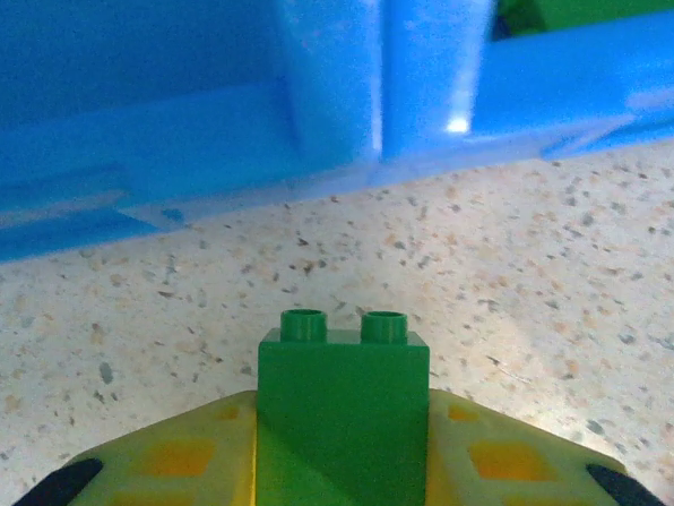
> I need the actual distance from the spot at (446, 294) to the spot at (55, 164), not the on-screen one.
3.8 inches
> Let me know the depth of the spot at (304, 432).
3.2 inches
> How far away does the spot at (88, 126) sit from the point where this was shot?
2.6 inches
> How far does the camera sit from the spot at (446, 294)?
4.8 inches
> What's the z-distance of the spot at (388, 502) from the camera?
3.2 inches
